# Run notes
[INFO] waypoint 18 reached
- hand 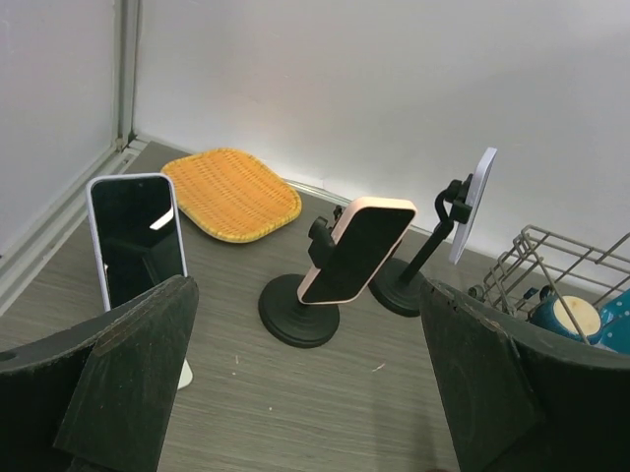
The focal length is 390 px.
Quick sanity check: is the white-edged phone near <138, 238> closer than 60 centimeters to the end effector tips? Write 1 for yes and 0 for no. 1
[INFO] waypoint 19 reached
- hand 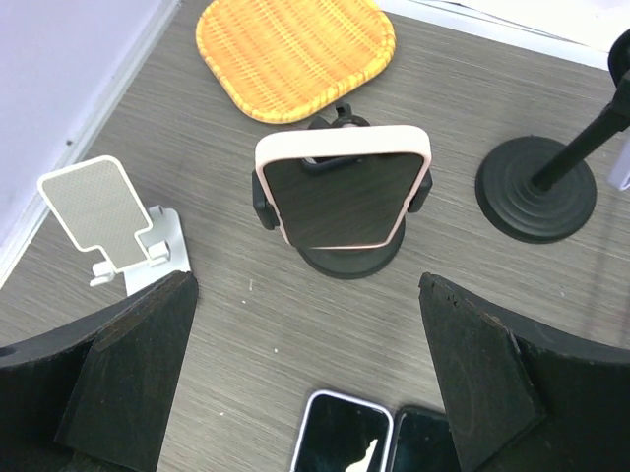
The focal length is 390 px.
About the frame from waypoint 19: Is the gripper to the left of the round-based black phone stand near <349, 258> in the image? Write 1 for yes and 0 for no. 1
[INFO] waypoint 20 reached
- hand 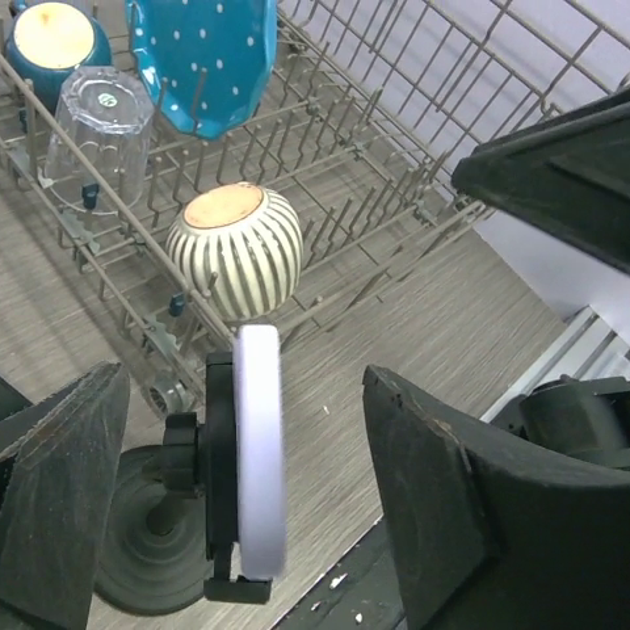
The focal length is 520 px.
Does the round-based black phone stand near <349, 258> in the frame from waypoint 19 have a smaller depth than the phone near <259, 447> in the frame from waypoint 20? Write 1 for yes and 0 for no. 0
